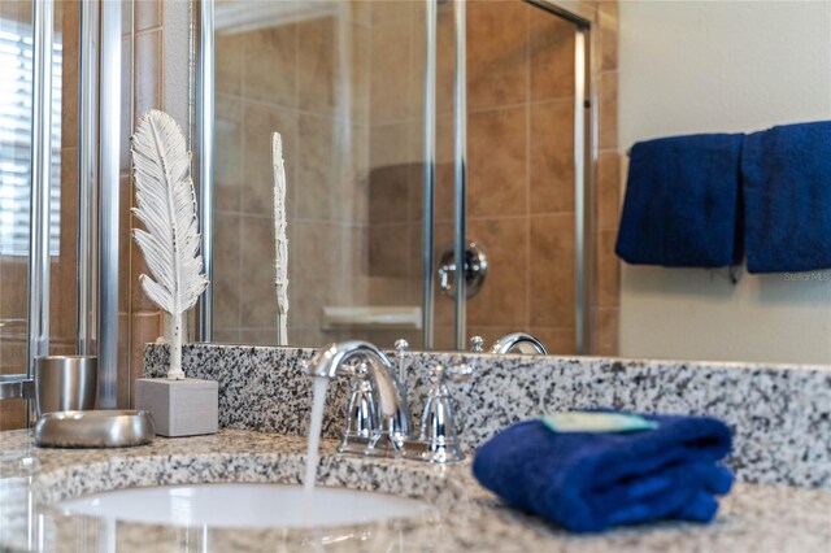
Operator: Tell me the distance from the camera to the folded blue towel at (610,473). In metres, please. Leave out the unit.
Robot: 1.36
Operator: Please determine how far apart the chrome faucet at (390,405) and the white feather sculpture at (166,221) are. In metres, please. Leave out the unit.
Robot: 0.40
Operator: How much distance separates the camera from the white feather sculpture at (166,221), in metres? Leave out the unit.
Robot: 1.91
Operator: Before I do anything, I need to know how wide the white feather sculpture at (166,221) is. In metres, please. Leave out the unit.
Robot: 0.08
Operator: Checking: how far is the white sink basin from my camera right now, in metres? Leave out the unit.
Robot: 1.70
Operator: Give the true size of the folded blue towel at (610,473) along its longest axis. In metres, please. Leave out the unit.
Robot: 0.21
Operator: How long is the white feather sculpture at (166,221), as best you can tell, in metres? Leave out the unit.
Robot: 0.31
